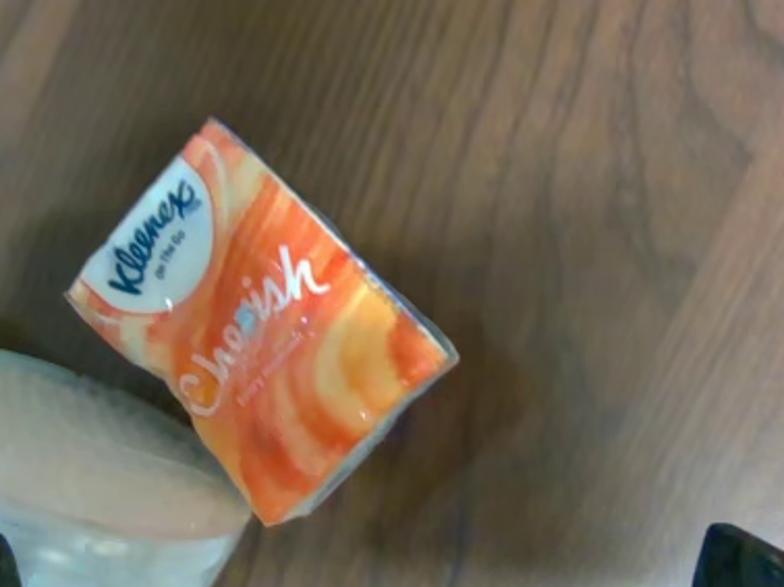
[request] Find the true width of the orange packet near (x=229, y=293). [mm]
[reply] 48 millimetres
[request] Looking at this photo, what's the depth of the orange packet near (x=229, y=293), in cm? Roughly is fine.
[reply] 14 centimetres
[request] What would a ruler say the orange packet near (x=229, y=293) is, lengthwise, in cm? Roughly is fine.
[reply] 7 centimetres
